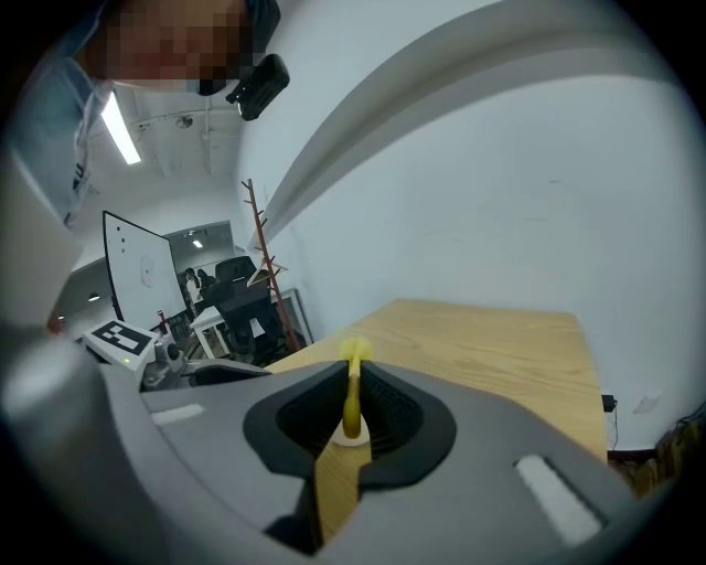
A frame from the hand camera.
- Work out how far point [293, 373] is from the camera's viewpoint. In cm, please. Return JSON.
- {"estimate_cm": 7.9}
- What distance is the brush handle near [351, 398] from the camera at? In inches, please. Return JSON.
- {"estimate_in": 3.5}
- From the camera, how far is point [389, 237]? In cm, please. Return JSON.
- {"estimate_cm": 61.5}
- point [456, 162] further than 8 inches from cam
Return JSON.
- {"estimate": true}
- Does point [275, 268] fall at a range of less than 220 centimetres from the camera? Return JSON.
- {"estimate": true}
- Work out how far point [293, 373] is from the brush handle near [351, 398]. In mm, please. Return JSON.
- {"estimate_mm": 39}
